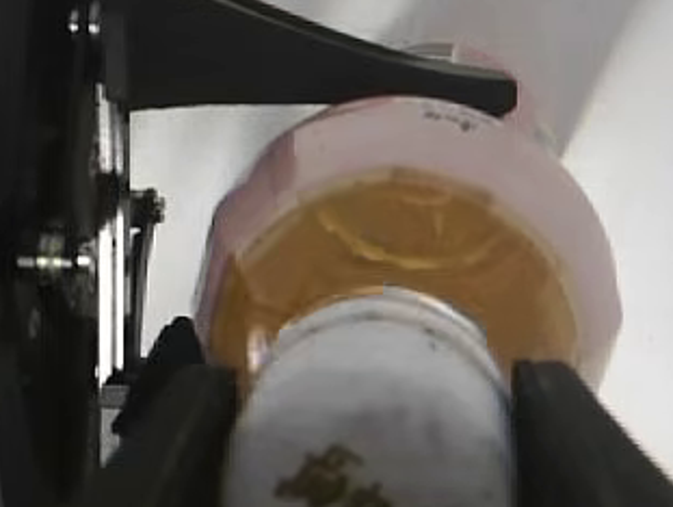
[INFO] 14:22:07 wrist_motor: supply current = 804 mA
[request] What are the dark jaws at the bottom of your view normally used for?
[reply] They are used to grip and hold objects.
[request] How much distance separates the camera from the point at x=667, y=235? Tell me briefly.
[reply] Estimated at 30.4 cm.
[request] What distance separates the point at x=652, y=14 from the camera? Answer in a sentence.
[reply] The point at x=652, y=14 sits about 29.0 cm away.
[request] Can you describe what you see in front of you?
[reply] A pale cylindrical object with a gold-brown marking is between your dark jaws. Beyond it is a round pink container with amber-coloured liquid in it, and black mechanical parts run along the left and top. The background is pale grey and white.
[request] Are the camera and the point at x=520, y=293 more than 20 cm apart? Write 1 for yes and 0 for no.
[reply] 0
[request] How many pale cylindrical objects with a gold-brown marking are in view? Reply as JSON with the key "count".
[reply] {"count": 1}
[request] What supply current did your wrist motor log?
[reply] 804 mA
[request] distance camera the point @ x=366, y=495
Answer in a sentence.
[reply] It's 10.3 cm away.
